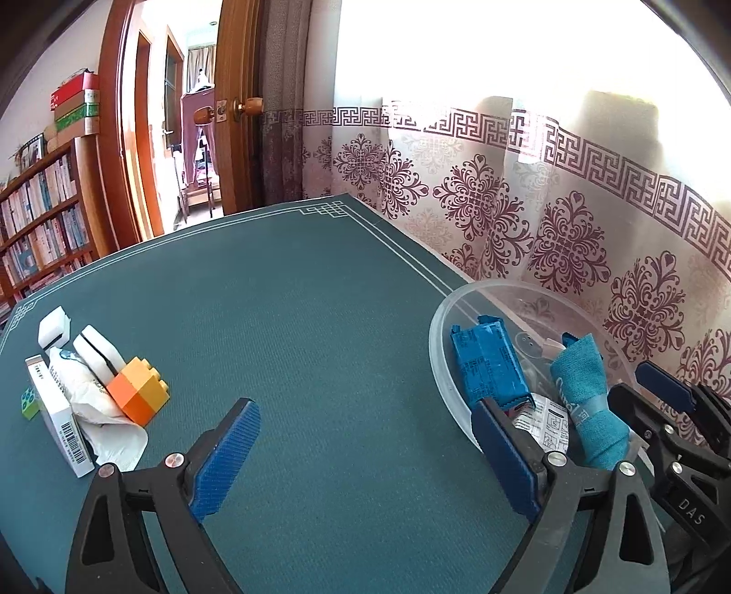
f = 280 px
Where along the depth axis is the green table mat at column 297, row 320, counting from the camera in inches?
Answer: ~10.1 in.
Where along the depth axis is the orange-yellow toy brick at column 140, row 393, counting from the camera in inches?
Answer: ~5.9 in.
Where along the depth axis is the wooden door at column 238, row 114, counting from the camera in inches?
Answer: ~20.3 in.
Where along the depth axis is the spot at column 139, row 347, counting from the camera in inches?
Answer: ~8.3 in.
Where along the depth axis is the spot at column 367, row 372, counting from the camera in inches?
Answer: ~8.7 in.
